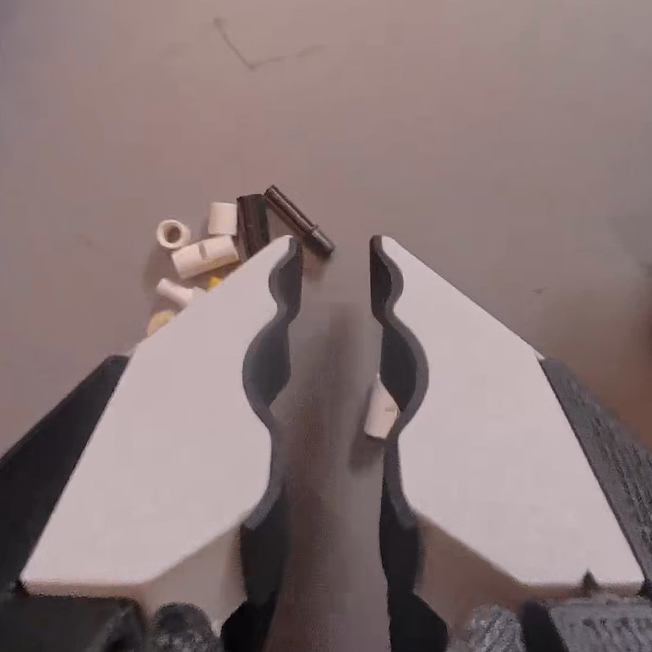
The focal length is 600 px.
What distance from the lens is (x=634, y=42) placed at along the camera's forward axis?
162 millimetres

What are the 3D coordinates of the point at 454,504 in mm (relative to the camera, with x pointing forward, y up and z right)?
(73, -21, 16)

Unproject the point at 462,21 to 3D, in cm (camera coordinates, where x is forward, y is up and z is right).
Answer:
(16.1, 8.4, 3.8)

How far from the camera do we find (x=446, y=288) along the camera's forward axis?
0.112 metres

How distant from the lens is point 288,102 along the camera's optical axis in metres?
0.162

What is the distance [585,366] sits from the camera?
16.9cm

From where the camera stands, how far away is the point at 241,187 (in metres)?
0.163

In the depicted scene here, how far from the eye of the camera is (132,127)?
0.528ft

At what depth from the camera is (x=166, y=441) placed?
0.082 meters

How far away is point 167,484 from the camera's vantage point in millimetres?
76

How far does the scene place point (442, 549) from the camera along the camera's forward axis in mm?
69
